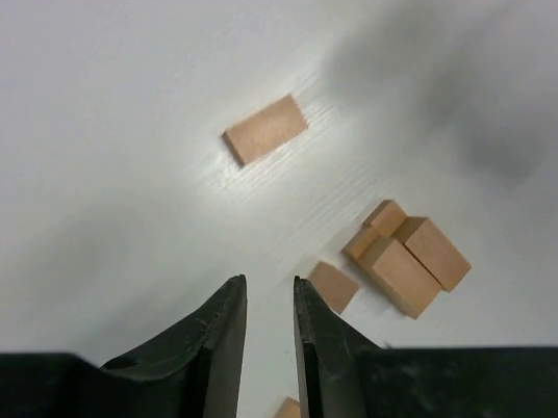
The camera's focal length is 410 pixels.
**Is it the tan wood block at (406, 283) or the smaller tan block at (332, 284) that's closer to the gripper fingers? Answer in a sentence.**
Measured against the tan wood block at (406, 283) and the smaller tan block at (332, 284), the gripper tips sit closer to the smaller tan block.

